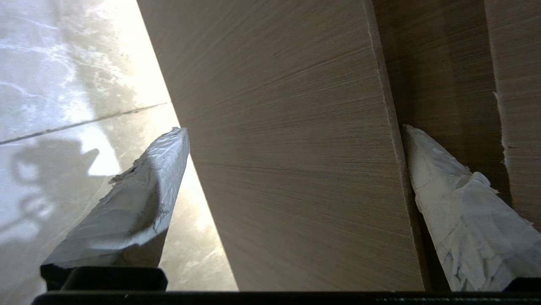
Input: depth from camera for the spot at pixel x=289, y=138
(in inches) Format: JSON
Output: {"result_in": 6.0}
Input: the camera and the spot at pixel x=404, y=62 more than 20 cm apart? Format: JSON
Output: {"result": false}
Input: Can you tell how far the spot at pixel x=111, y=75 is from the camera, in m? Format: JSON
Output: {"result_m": 0.442}
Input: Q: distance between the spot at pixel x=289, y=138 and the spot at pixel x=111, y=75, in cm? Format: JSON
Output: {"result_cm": 41.4}
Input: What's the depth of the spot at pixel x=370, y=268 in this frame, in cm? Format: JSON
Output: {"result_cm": 13.9}
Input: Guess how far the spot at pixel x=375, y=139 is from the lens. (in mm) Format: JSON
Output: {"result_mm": 112}
